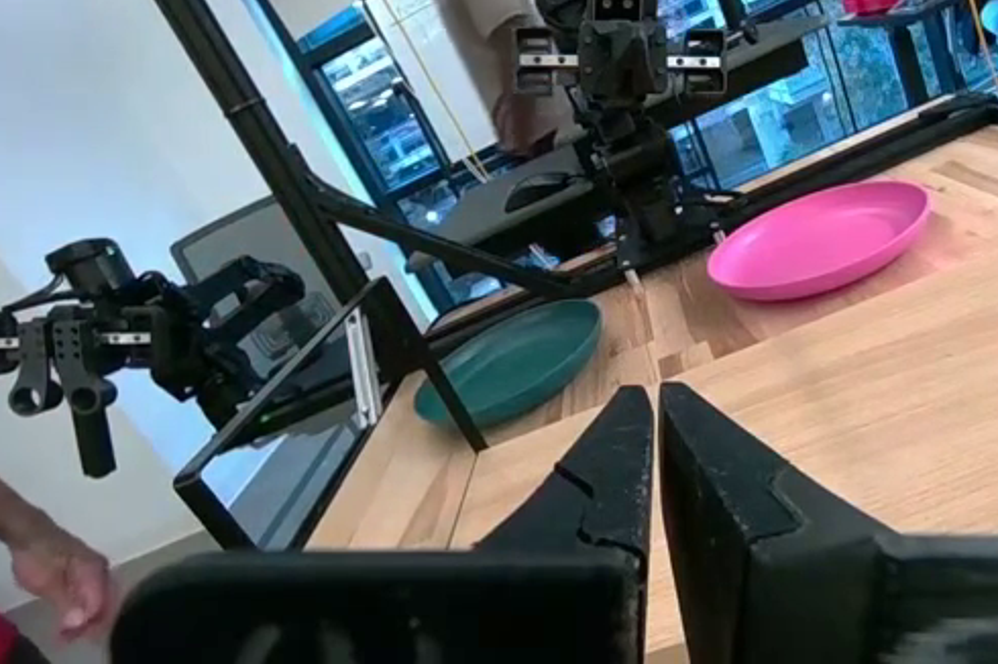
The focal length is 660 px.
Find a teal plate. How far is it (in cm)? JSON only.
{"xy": [524, 359], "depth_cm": 67.7}
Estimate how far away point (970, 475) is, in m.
0.259
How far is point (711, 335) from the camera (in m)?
0.564
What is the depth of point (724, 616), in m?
0.068
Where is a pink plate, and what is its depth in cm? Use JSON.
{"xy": [817, 243], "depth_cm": 62.4}
